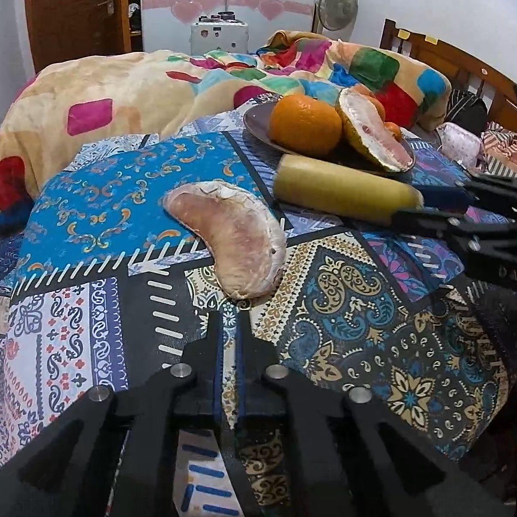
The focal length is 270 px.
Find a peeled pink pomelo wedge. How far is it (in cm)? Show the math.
Location: (231, 243)
Edge pixels: (209, 250), (268, 208)
Size in pixels = √((268 - 209)² + (250 - 208)²) = 72 px
Actual size ≈ 4.3 cm
Depth = focal length × actual size / size in pixels = 270 × 4.3 / 72 = 16.1 cm
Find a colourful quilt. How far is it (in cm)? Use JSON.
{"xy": [126, 98], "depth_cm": 41.3}
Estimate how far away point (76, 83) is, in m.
0.43
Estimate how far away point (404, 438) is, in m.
0.04
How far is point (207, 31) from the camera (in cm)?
121.1
